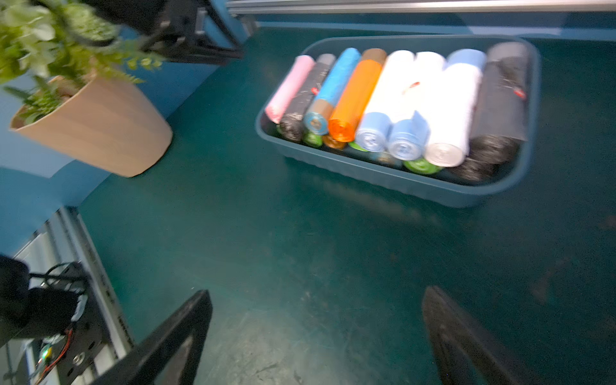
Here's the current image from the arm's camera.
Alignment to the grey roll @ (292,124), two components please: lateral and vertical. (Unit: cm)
Left: 3.0 centimetres / up: 1.5 centimetres
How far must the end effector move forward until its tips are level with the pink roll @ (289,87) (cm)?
34.7 centimetres
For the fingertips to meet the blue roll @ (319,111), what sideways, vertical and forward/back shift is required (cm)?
Right: 1.3 centimetres / up: 3.6 centimetres / forward: 27.0 centimetres
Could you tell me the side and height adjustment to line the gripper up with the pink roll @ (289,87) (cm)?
Left: 3.7 centimetres / up: 6.1 centimetres
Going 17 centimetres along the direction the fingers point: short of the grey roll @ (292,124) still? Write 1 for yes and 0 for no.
1
